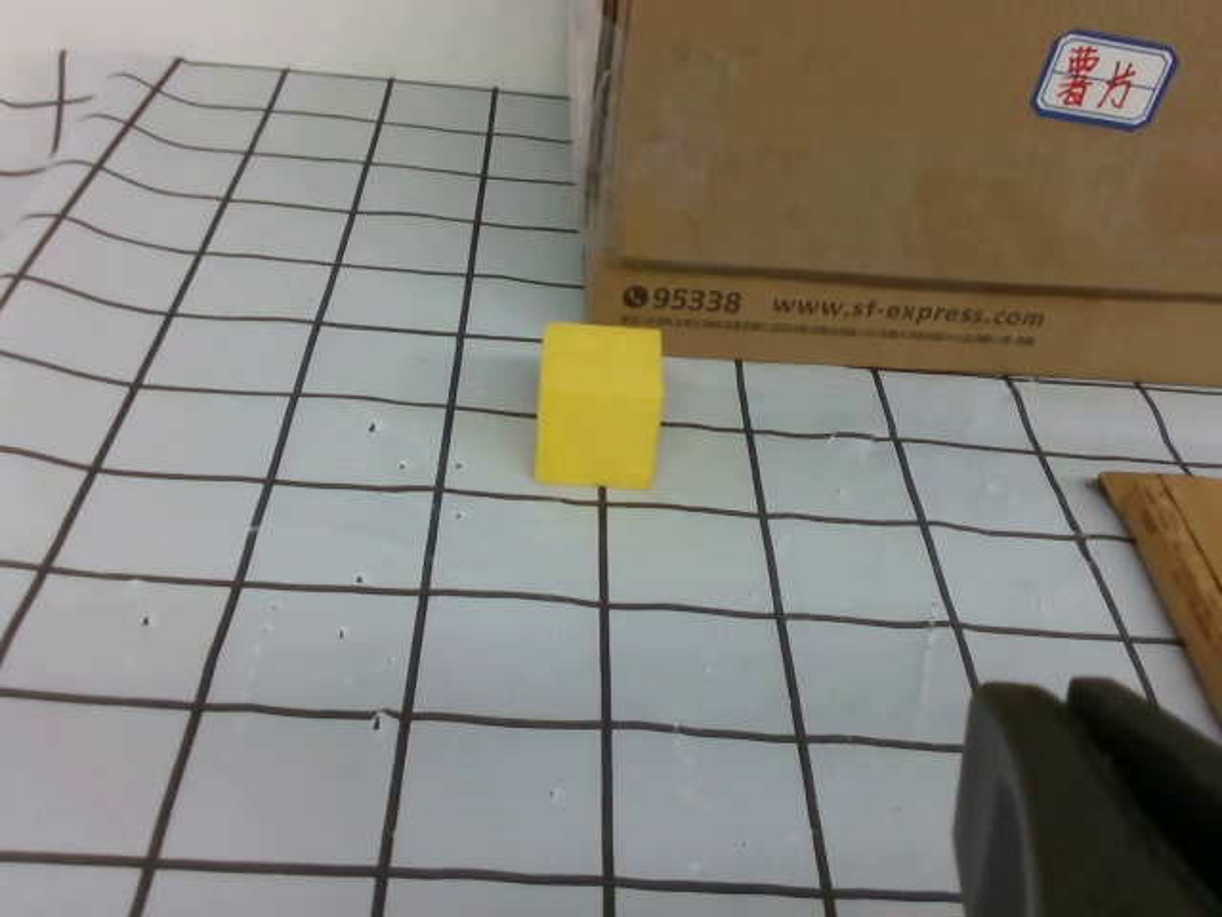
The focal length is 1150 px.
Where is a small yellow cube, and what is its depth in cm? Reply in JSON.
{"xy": [600, 402], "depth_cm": 32.8}
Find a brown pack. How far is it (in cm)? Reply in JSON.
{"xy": [1177, 547], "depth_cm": 33.5}
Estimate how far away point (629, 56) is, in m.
0.32
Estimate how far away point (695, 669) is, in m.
0.30
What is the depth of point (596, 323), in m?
0.39
